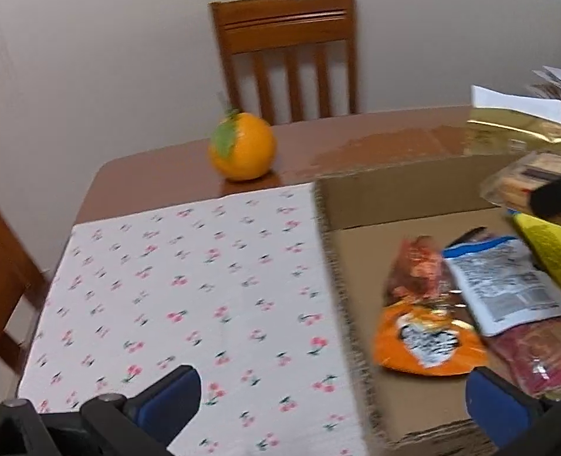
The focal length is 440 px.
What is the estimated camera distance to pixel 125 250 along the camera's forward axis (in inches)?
17.24

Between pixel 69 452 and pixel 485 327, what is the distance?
10.13 inches

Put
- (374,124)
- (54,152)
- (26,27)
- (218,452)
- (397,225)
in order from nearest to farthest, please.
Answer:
(218,452)
(397,225)
(374,124)
(26,27)
(54,152)

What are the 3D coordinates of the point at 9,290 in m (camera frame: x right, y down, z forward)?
(-0.306, 0.061, 0.417)

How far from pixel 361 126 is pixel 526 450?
0.571 meters

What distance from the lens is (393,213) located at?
394mm

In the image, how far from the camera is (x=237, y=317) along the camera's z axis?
34.3cm

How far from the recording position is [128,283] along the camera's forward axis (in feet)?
1.301

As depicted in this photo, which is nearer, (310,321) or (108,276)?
(310,321)

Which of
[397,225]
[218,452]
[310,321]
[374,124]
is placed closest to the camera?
[218,452]

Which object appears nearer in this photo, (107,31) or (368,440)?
(368,440)

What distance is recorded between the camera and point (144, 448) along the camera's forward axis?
7.3 cm

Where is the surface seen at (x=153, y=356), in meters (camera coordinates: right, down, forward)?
(-0.102, 0.098, 0.323)

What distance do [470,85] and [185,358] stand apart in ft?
4.217

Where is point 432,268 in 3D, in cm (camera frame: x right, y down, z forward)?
(11.0, 2.9, 30.4)

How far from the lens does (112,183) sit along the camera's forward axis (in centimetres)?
56.3

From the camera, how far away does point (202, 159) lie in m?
0.573

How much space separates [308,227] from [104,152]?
41.53 inches

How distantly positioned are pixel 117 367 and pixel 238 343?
102mm

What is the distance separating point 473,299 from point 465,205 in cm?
13.6

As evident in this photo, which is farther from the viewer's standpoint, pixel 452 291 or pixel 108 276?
pixel 108 276

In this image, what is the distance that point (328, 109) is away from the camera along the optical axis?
1.189 meters

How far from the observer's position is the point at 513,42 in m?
1.168
